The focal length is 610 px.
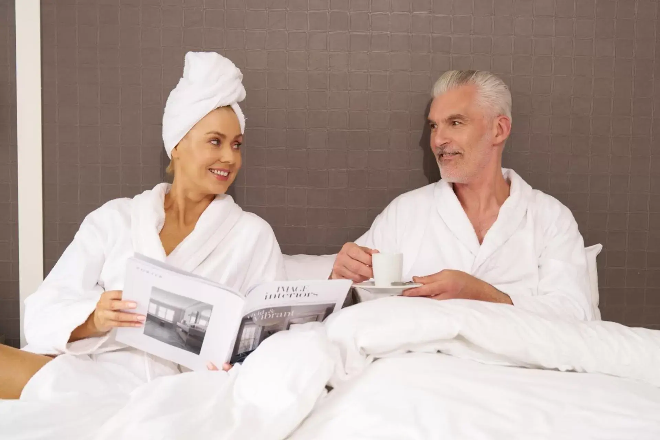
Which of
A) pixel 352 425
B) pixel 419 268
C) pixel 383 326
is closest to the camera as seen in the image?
pixel 352 425

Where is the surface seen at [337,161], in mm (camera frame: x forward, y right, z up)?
(2289, 29, 220)

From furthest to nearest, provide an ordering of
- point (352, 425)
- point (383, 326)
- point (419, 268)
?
point (419, 268), point (383, 326), point (352, 425)

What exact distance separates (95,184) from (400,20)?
128 centimetres

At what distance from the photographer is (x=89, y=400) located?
4.00 feet

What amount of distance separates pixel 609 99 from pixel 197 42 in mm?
1559

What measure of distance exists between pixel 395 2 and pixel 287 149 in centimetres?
67

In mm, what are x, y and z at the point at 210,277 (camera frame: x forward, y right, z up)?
(1801, -352, -168)

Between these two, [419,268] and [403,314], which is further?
[419,268]

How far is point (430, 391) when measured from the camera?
1.16 meters

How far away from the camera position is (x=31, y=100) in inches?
87.0

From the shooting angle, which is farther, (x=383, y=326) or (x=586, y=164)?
(x=586, y=164)

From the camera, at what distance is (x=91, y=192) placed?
2254 millimetres

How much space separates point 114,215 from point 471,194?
1.18m

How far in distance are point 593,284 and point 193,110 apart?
1.49 meters

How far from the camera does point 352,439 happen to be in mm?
1043

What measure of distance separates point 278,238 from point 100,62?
0.91m

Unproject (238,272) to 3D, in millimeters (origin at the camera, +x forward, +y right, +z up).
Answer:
(1842, -274, -156)

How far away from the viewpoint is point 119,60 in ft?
7.34

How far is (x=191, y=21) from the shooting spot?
2.23 m

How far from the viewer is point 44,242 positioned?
2260 mm

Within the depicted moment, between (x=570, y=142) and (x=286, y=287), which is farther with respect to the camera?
(x=570, y=142)

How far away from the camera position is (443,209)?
2090 mm
